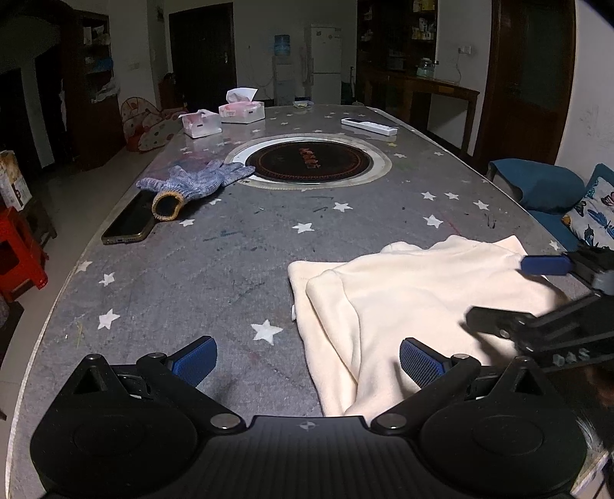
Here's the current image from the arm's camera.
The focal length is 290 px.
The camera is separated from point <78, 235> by 1610 mm.
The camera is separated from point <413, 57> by 2579 mm.
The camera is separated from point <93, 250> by 305 mm.
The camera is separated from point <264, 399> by 178 mm.
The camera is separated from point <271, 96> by 4158 mm.
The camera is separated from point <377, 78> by 2114 mm.
